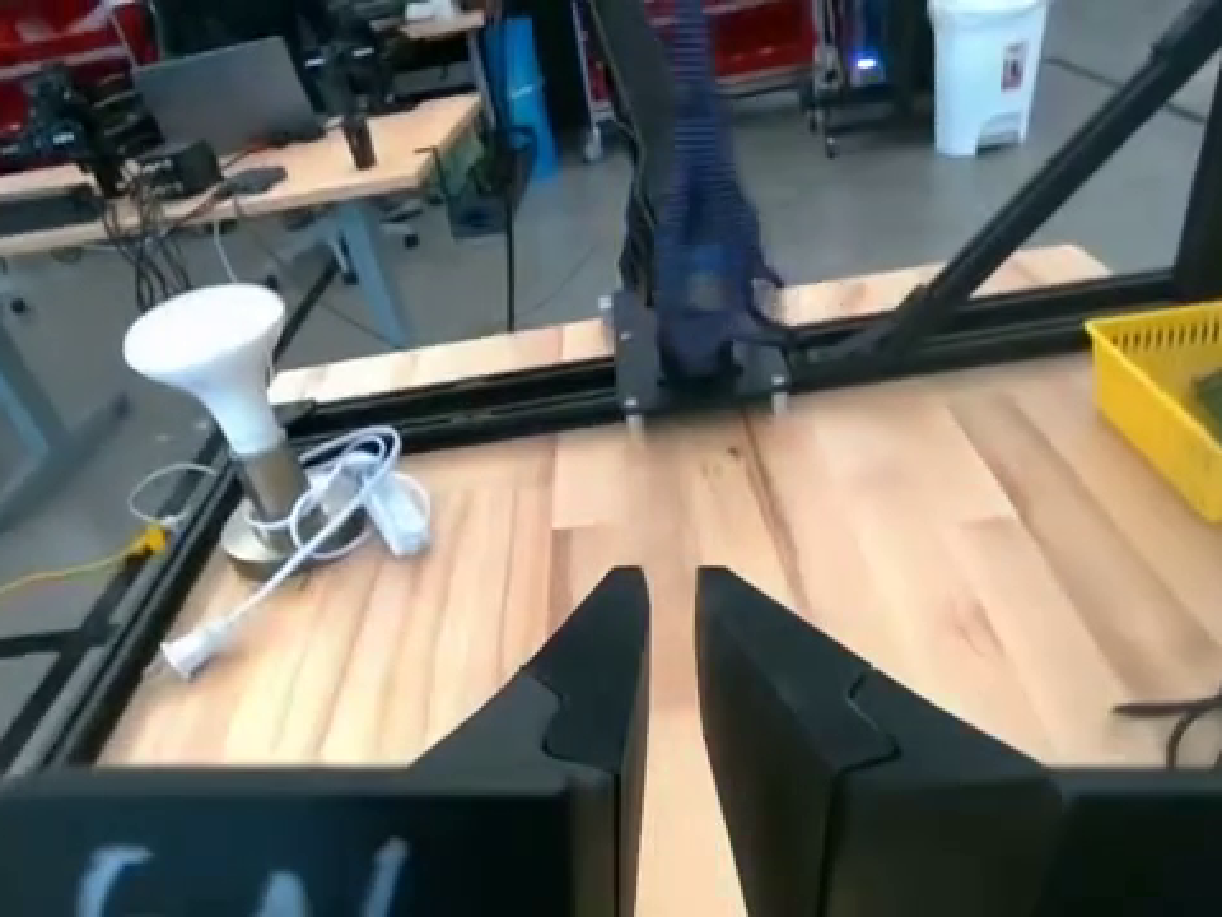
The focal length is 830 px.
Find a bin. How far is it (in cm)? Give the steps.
Location: (968, 105)
Endpoints: (935, 78), (1034, 78)
Span in pixels = 1034 - 935 = 99 px
Actual span: about 37.0 cm
Distance = focal length * actual span / span in pixels = 830 * 37.0 / 99 = 310.2 cm
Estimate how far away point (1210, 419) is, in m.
0.490
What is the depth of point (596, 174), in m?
3.993
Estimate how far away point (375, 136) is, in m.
1.931
